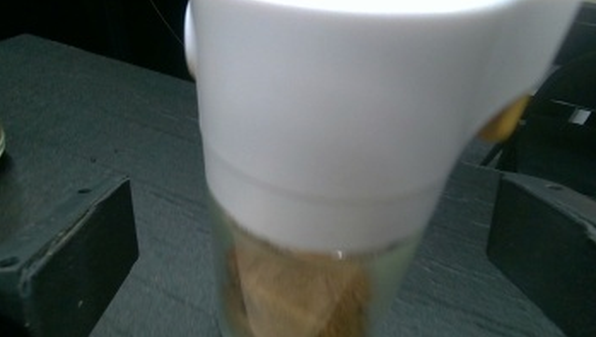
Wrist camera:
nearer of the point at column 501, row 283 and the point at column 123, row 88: the point at column 501, row 283
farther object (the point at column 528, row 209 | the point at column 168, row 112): the point at column 168, row 112
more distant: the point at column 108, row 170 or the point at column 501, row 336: the point at column 108, row 170
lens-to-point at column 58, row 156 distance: 21 cm
